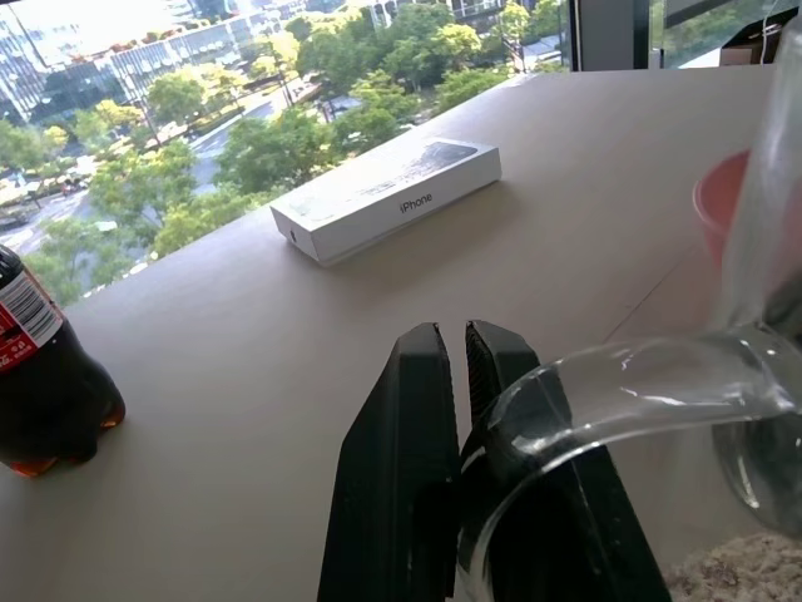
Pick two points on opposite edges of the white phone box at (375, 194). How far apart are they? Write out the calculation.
Actual size ≈ 17.6 cm
Edges: (288, 239), (478, 143)
Size in pixels = sqrt((478 - 288)^2 + (239 - 143)^2) = 213 px
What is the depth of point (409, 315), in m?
0.29
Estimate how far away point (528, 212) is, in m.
0.36
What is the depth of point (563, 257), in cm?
29.9
